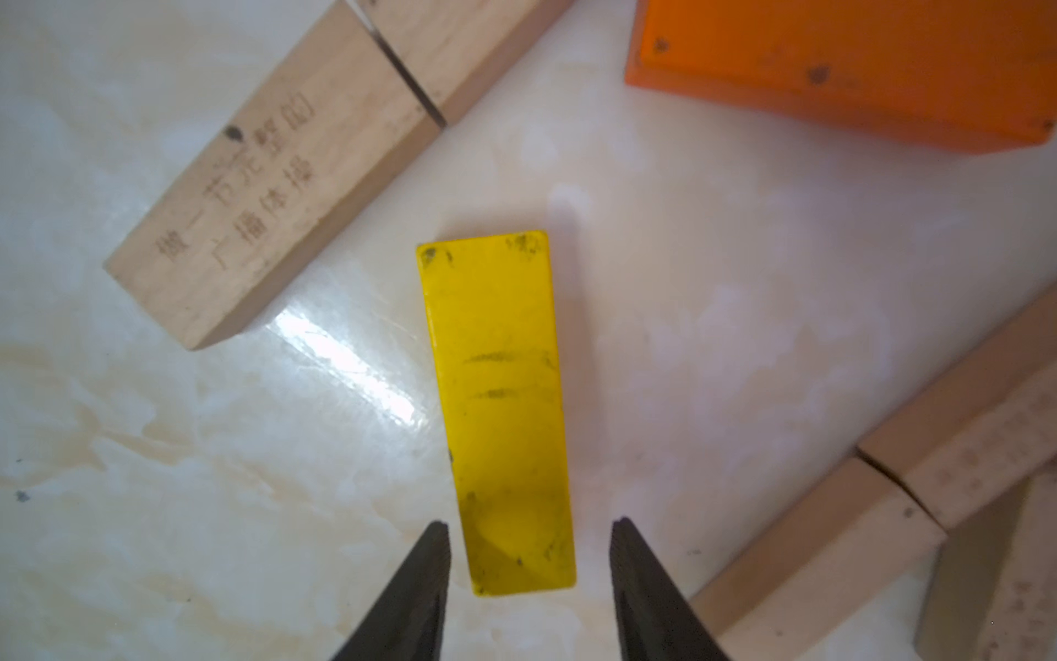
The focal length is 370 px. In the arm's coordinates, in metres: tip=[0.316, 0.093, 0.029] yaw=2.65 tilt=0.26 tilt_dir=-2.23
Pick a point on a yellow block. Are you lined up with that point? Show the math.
Yellow block: pixel (504, 400)
Spot straight below the gripper: (526, 543)
Error right in the picture ~ -0.005 m
Error up in the picture ~ 0.037 m
Picture right, in the arm's axes = (cos(yaw), sin(yaw)) = (cos(2.65), sin(2.65)) = (-0.882, 0.472)
Picture up, in the arm's axes = (-sin(yaw), cos(yaw)) = (-0.472, -0.882)
Move = error right * picture right + error up * picture up = -0.005 * (-0.882, 0.472) + 0.037 * (-0.472, -0.882) = (-0.013, -0.035) m
New position = tip + move = (0.316, 0.093) + (-0.013, -0.035) = (0.303, 0.058) m
Length of the move = sqrt((-0.013)**2 + (-0.035)**2) = 0.037 m
Lined up (within 0.02 m)? 0.037 >= 0.02, so no
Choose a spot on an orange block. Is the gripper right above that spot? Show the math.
Orange block: pixel (846, 69)
Spot straight below the gripper: (526, 543)
Error right in the picture ~ 0.063 m
Error up in the picture ~ 0.103 m
Picture right, in the arm's axes = (cos(yaw), sin(yaw)) = (cos(2.65), sin(2.65)) = (-0.882, 0.472)
Picture up, in the arm's axes = (-sin(yaw), cos(yaw)) = (-0.472, -0.882)
Move = error right * picture right + error up * picture up = 0.063 * (-0.882, 0.472) + 0.103 * (-0.472, -0.882) = (-0.104, -0.061) m
New position = tip + move = (0.316, 0.093) + (-0.104, -0.061) = (0.212, 0.032) m
Length of the move = sqrt((-0.104)**2 + (-0.061)**2) = 0.121 m
Lined up (within 0.02 m)? 0.121 >= 0.02, so no
